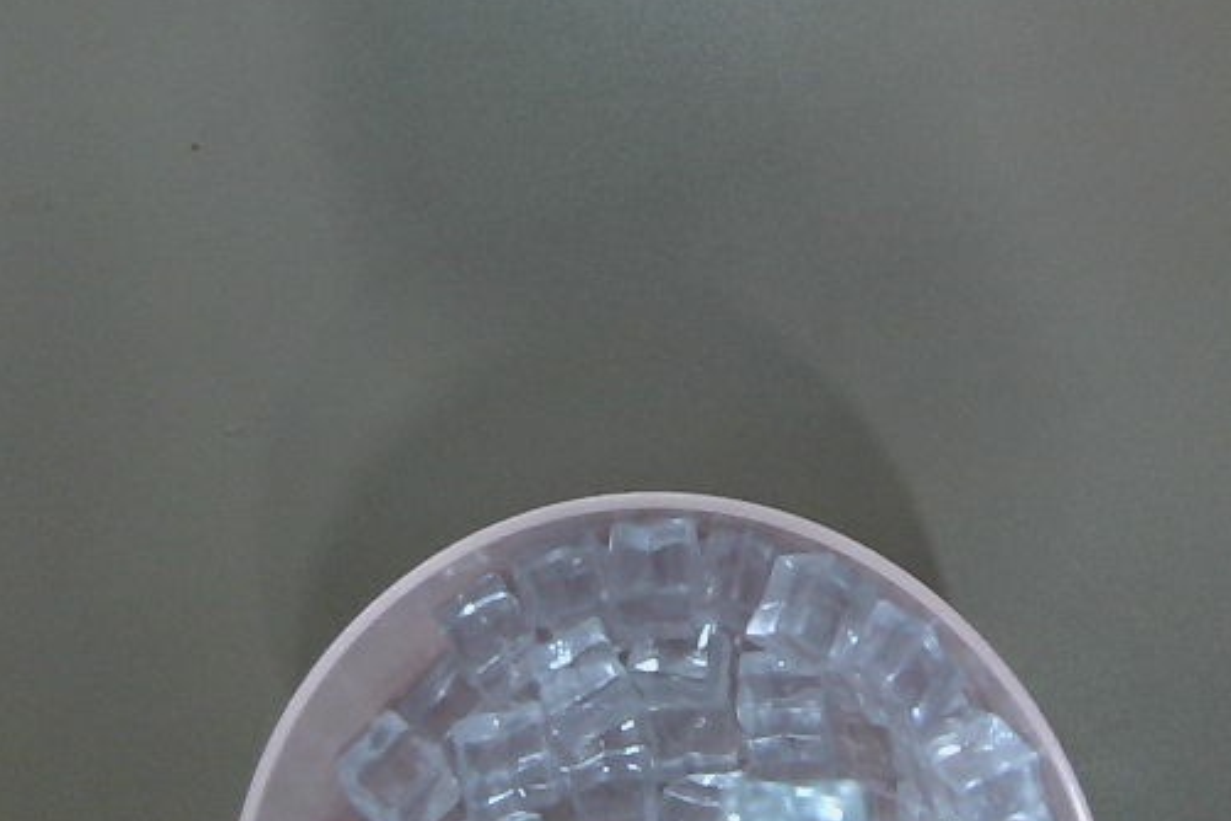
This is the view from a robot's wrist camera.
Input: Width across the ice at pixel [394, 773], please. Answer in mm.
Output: Approximately 31 millimetres.
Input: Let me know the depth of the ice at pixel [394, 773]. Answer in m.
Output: I'd estimate 0.296 metres.
